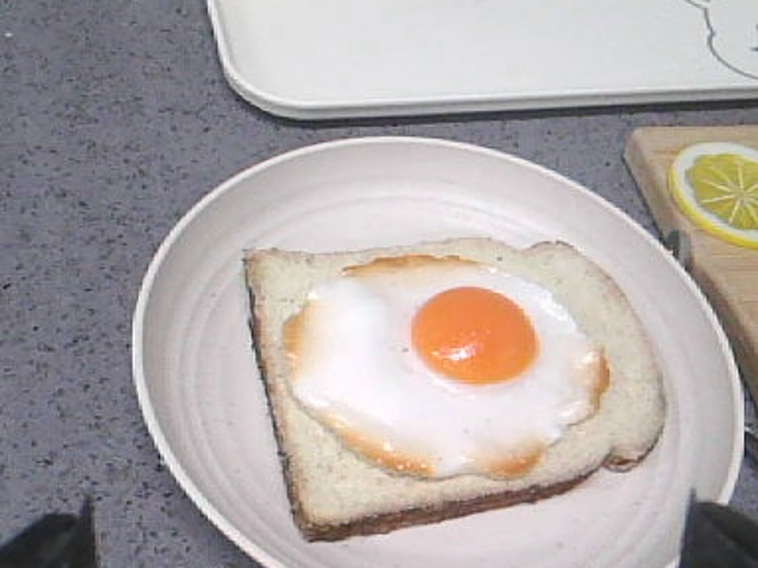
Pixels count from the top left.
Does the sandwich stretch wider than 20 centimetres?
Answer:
no
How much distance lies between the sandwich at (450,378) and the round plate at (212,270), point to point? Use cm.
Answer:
approximately 9.4 centimetres
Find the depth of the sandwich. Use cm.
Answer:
approximately 30.6 centimetres
